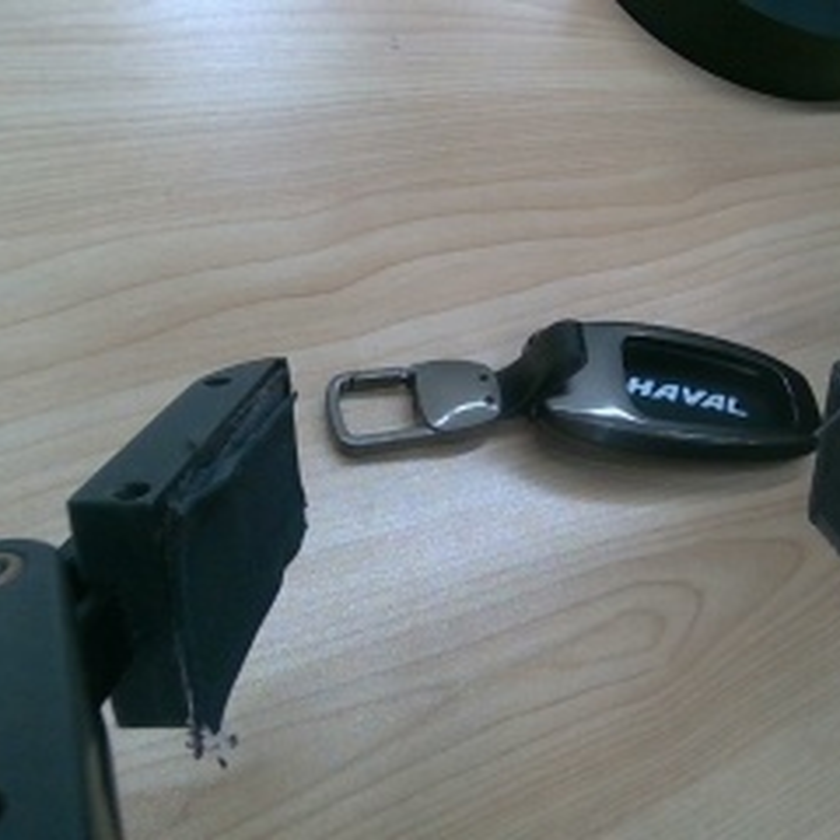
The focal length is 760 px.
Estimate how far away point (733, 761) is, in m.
0.171
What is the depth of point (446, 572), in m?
0.174
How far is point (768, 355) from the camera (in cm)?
21.9
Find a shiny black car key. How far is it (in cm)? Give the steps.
Position in the image: (631, 386)
Edges: (330, 386), (810, 391)
Apparent size = √((810 − 330)² + (391 − 386)²) = 480 px
Physical size ≈ 13.3 cm
Distance from the camera = focal length × physical size / apparent size = 760 × 13.3 / 480 = 21.1 cm
